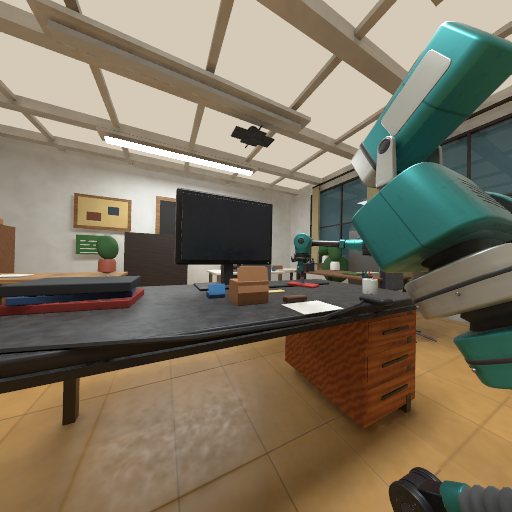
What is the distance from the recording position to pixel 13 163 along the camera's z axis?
391.4 centimetres

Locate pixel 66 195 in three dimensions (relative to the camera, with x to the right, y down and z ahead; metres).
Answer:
(-4.336, -1.384, 4.279)

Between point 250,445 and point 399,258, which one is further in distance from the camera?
point 250,445

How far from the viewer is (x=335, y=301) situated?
96.1 centimetres

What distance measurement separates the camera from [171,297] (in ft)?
3.209

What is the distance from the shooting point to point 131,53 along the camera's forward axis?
6.711 ft

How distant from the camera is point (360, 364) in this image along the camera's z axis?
3.328ft

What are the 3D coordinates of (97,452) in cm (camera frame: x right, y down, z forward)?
(-76.7, 95.0, 90.4)

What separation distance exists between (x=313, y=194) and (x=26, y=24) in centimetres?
565.1

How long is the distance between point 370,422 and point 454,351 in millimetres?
1778

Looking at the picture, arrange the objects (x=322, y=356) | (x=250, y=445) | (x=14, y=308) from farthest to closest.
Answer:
(x=322, y=356) > (x=250, y=445) > (x=14, y=308)

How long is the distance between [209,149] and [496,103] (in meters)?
4.664

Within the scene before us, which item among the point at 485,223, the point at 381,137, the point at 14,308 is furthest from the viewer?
the point at 14,308

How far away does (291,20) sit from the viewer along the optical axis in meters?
1.781

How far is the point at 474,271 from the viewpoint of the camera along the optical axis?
0.220 m

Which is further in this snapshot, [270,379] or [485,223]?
[270,379]

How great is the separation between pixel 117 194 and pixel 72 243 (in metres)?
1.517

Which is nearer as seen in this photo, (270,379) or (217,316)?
(217,316)

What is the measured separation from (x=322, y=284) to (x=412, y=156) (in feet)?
4.228

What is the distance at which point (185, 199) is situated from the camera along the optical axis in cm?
120.1

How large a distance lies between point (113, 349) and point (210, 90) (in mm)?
3068

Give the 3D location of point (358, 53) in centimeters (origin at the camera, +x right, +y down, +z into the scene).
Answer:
(112.7, -222.6, 205.5)

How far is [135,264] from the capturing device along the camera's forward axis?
4122 mm
